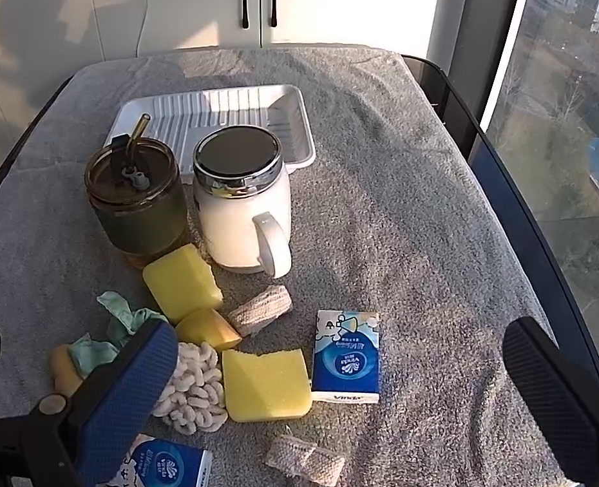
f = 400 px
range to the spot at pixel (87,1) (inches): 26
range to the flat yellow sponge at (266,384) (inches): 11
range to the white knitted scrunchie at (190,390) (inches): 11
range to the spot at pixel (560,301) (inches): 14
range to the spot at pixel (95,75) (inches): 26
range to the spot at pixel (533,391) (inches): 3
